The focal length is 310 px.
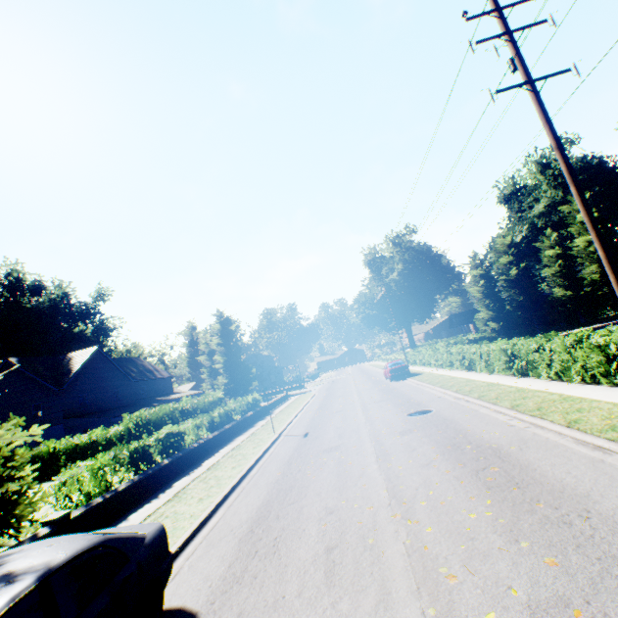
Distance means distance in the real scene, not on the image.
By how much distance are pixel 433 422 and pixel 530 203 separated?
5432cm

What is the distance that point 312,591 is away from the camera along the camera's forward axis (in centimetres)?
429

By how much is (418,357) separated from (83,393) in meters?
36.4

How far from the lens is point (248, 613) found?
4186 millimetres

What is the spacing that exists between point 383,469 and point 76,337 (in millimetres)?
49586

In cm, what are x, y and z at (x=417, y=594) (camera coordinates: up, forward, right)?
(-346, 378, 132)

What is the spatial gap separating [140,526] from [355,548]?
3434 millimetres

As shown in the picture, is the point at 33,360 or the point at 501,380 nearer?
the point at 501,380

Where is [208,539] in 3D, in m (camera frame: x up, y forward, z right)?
(-4.90, 6.65, -2.14)

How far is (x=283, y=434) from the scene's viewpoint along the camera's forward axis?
16.2 metres

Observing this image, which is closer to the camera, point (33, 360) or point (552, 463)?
point (552, 463)

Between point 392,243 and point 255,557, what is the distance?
5345 cm

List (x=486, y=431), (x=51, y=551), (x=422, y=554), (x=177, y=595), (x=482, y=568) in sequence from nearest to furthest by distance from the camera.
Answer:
(x=51, y=551), (x=482, y=568), (x=422, y=554), (x=177, y=595), (x=486, y=431)

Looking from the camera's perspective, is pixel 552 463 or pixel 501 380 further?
pixel 501 380

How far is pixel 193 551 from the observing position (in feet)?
20.6

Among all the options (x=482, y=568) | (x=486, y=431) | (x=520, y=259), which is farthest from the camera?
(x=520, y=259)

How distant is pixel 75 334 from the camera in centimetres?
4372

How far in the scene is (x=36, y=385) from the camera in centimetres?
3114

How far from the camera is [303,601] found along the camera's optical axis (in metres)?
4.14

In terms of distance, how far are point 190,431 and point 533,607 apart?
1514 centimetres

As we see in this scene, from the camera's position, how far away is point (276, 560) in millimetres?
5221

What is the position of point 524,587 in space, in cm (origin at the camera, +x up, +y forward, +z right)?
(-313, 351, 243)

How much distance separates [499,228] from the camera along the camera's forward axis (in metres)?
59.5
